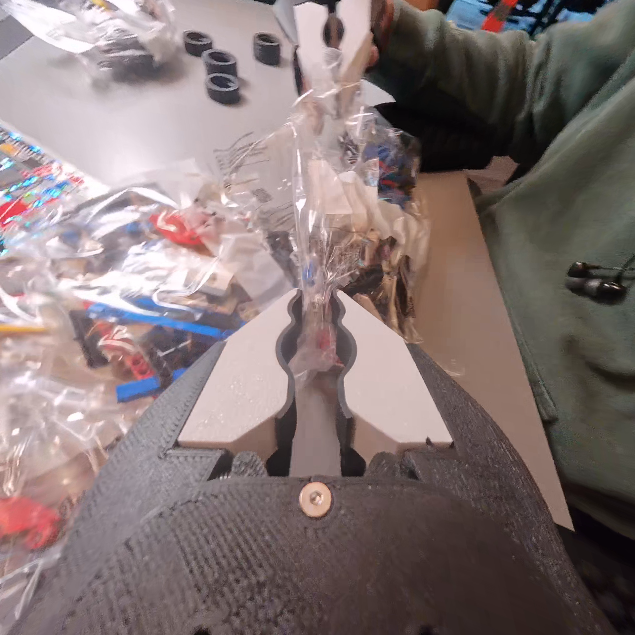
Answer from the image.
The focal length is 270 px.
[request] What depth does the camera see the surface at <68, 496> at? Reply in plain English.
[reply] Depth: 13.4 cm.
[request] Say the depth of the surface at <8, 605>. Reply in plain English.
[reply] The depth is 9.7 cm.
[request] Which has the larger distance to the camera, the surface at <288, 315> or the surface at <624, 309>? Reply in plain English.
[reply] The surface at <624, 309> is deeper.
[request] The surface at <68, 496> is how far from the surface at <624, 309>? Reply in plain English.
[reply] It's about 35.1 cm.
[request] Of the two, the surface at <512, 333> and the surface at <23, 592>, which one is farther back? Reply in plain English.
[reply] Looks like the surface at <512, 333>.
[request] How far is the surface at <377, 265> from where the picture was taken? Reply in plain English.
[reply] Close to 16.1 cm.
